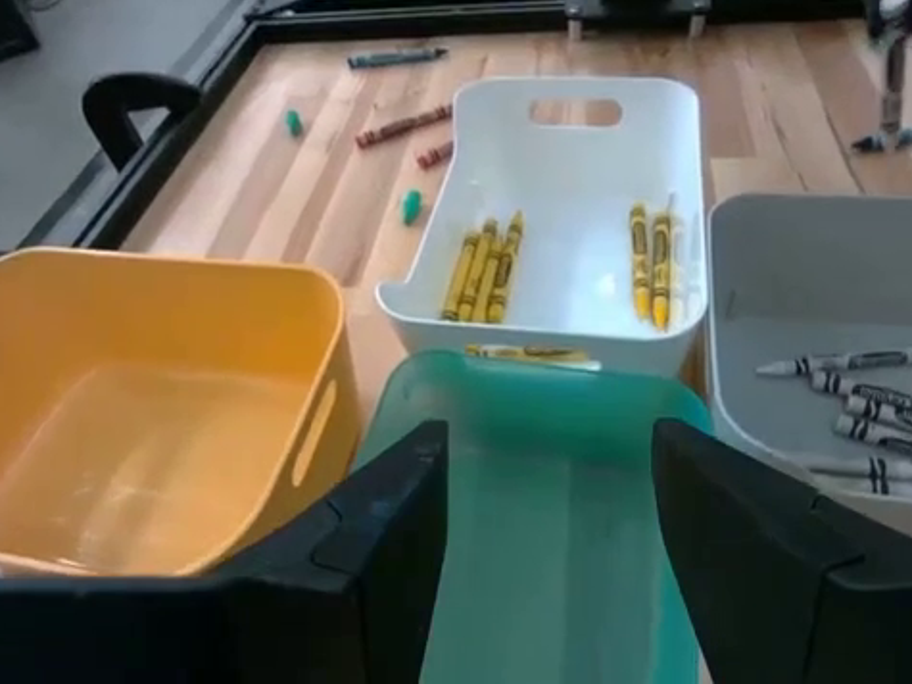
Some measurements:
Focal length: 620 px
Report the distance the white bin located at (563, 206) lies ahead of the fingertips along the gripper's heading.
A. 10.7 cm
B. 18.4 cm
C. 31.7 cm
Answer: C
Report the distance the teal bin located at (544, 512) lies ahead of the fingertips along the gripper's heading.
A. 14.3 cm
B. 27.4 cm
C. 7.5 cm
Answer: A
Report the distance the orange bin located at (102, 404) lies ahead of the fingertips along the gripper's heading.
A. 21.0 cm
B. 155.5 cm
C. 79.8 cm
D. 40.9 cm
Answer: A
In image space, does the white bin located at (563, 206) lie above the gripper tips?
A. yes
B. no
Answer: A
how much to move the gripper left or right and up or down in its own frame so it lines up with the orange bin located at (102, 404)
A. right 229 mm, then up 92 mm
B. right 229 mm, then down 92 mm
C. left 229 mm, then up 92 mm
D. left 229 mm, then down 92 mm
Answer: D
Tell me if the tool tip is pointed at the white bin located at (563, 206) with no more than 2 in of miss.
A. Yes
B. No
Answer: A
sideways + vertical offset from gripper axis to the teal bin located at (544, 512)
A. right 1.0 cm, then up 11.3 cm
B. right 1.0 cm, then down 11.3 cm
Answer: B
